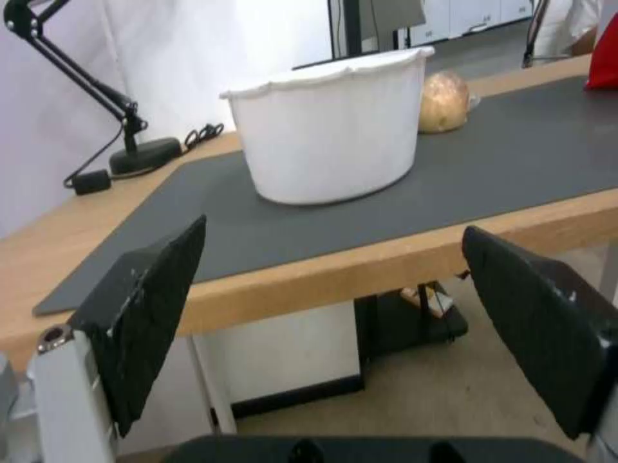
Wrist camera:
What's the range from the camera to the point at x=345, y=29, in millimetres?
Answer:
914 millimetres
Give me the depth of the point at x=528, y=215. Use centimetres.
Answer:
24.3 centimetres
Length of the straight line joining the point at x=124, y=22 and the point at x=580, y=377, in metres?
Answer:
0.946 metres
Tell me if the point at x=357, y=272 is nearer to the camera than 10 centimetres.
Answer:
No
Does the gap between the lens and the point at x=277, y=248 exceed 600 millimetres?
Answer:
No
